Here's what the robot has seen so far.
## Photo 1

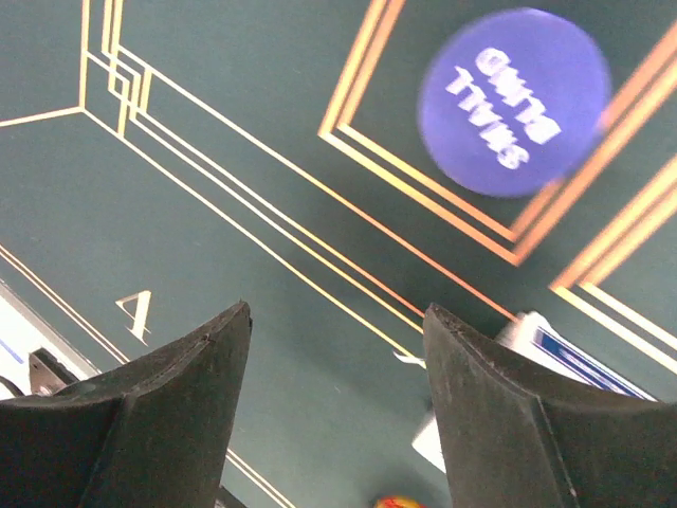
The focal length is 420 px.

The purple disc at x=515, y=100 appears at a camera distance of 4.4 inches.
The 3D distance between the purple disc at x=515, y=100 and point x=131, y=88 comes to 6.2 inches.
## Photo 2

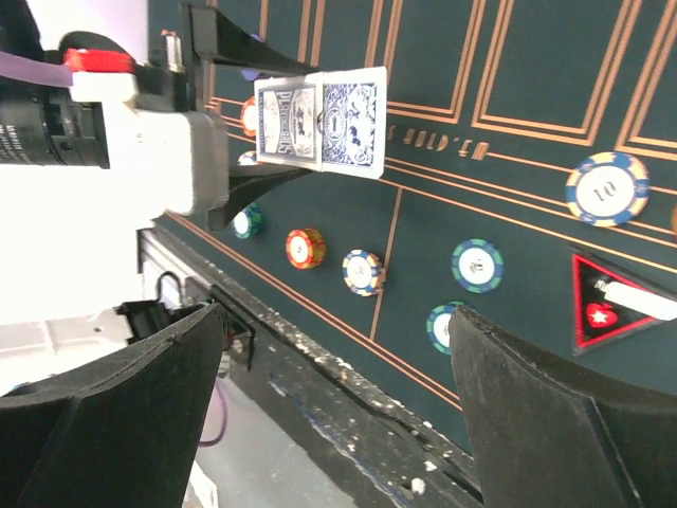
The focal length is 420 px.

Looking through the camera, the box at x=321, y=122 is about 11.3 inches away.
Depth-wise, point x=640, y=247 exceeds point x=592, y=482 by 6.5 inches.
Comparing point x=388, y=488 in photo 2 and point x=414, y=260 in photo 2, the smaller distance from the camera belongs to point x=414, y=260 in photo 2.
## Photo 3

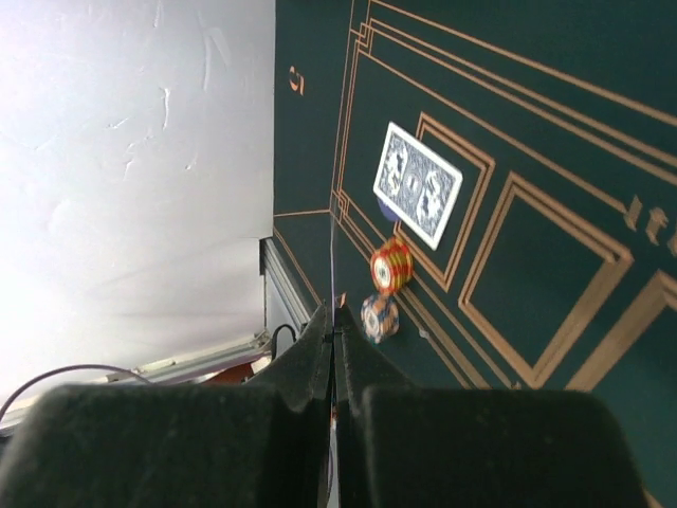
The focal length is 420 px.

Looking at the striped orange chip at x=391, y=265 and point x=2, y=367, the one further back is point x=2, y=367.
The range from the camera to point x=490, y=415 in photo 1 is 3.3 inches.
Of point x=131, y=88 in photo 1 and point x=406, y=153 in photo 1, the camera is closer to point x=406, y=153 in photo 1.
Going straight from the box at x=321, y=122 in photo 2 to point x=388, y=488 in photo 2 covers 14.1 inches.
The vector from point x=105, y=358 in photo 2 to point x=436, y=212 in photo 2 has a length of 10.6 inches.
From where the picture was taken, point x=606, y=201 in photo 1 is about 4.4 inches away.
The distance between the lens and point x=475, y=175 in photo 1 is 4.8 inches.
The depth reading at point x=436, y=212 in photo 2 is 12.8 inches.
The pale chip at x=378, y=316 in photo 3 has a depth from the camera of 15.1 inches.
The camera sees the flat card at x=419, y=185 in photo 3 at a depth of 12.4 inches.
